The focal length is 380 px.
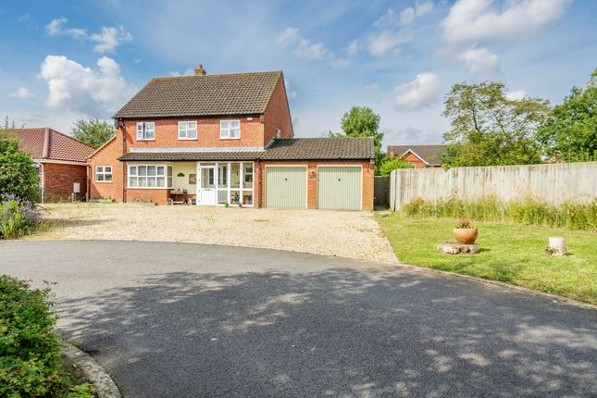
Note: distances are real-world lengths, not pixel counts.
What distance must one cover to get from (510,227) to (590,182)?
3.19m

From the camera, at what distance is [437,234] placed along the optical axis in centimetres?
1195

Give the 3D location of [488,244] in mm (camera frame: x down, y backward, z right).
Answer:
(1215, -10039, 5032)

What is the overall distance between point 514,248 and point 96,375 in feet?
30.7

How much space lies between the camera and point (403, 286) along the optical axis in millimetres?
6363

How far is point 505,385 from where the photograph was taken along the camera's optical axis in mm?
3289

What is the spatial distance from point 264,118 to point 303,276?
18.6 m

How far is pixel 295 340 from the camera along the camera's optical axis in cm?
418

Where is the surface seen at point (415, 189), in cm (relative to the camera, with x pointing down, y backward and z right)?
(-50, -1941, 598)

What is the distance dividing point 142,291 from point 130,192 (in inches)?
866

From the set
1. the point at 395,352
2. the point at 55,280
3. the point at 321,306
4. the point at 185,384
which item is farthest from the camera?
the point at 55,280

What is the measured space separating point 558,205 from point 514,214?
146cm

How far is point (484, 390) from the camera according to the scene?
3211 mm

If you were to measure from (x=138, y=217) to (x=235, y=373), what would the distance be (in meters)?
15.3

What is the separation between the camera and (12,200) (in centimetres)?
1193

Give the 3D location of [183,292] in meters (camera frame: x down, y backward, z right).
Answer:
(1.47, -5.91, -1.79)

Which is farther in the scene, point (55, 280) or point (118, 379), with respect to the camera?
point (55, 280)

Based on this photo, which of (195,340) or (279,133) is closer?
(195,340)

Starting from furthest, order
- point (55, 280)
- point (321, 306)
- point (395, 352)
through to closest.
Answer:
point (55, 280)
point (321, 306)
point (395, 352)

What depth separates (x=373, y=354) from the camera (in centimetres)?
384

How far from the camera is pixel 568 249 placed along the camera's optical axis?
29.8ft

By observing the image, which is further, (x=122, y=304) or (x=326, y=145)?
(x=326, y=145)

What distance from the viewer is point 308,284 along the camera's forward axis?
6.43 metres
